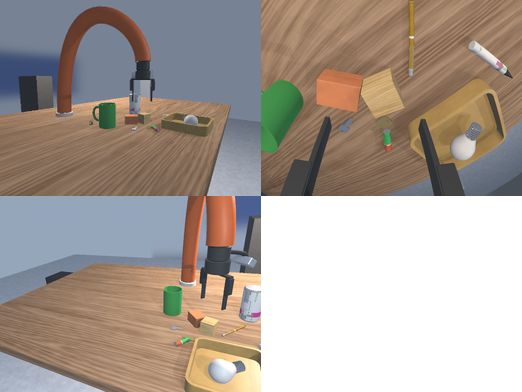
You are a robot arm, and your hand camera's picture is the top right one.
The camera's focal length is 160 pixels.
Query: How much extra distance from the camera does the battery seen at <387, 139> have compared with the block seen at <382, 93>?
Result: Depth difference is 0.088 metres.
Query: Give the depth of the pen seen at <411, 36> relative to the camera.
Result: I'd say 0.195 metres.
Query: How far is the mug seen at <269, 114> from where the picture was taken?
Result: I'd say 0.161 metres.
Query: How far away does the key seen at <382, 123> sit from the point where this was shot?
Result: Around 0.278 metres.
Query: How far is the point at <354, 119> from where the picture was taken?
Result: Around 0.272 metres.
